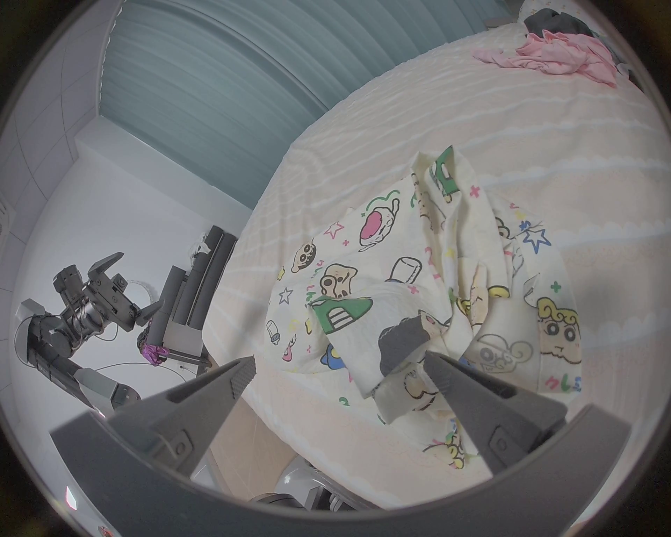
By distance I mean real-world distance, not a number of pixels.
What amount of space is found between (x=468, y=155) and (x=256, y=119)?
1705 mm

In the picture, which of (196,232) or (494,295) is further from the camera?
(196,232)

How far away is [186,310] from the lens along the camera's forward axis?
1571mm

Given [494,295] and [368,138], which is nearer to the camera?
[494,295]

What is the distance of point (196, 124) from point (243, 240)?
5.185ft

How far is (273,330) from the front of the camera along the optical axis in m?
0.230

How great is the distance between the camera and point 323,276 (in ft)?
0.627

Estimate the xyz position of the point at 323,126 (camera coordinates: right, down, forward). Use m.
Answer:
(-0.057, -0.723, 0.772)

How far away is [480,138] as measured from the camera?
0.161 metres

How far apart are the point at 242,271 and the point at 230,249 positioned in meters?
1.799

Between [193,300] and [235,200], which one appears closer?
[193,300]

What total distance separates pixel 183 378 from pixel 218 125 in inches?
108.26

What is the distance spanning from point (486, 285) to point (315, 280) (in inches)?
6.15

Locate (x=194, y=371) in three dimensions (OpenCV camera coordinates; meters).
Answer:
(-1.709, 1.250, 1.676)

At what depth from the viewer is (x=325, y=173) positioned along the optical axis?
430 millimetres

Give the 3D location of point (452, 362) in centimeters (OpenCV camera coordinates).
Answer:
(5.4, 4.3, 6.9)

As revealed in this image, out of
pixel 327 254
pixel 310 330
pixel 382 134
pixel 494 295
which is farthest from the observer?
pixel 382 134

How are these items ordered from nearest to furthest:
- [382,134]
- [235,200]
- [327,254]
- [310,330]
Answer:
[310,330] < [327,254] < [382,134] < [235,200]

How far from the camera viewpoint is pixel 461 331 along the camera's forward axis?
0.091 metres

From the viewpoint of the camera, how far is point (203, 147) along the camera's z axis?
1389 mm

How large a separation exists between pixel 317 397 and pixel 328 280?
0.132 m

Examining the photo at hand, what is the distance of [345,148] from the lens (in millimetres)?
424

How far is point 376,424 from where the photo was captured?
124mm
